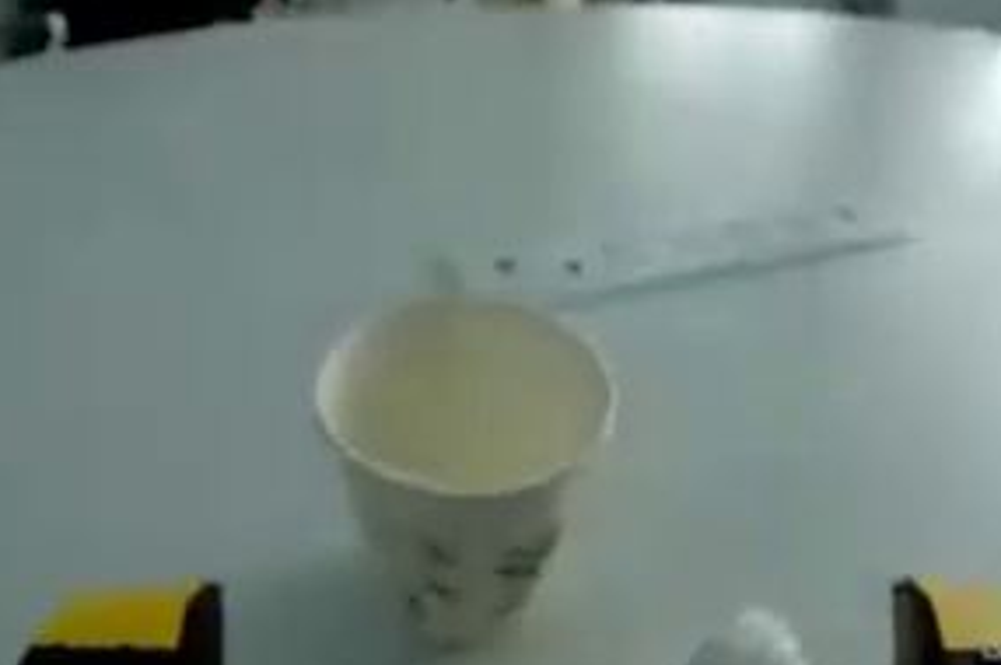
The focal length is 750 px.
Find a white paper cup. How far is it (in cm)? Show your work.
Position in the image: (463, 407)
Edge pixels: (427, 301), (536, 581)
Size in the image = sqrt((536 - 427)^2 + (581 - 301)^2) = 300 px
True size ≈ 8.0 cm
Depth = focal length * true size / size in the image = 750 * 8.0 / 300 = 20.0 cm
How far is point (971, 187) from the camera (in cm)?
51.9
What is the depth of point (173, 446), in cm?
24.6
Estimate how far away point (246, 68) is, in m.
0.626
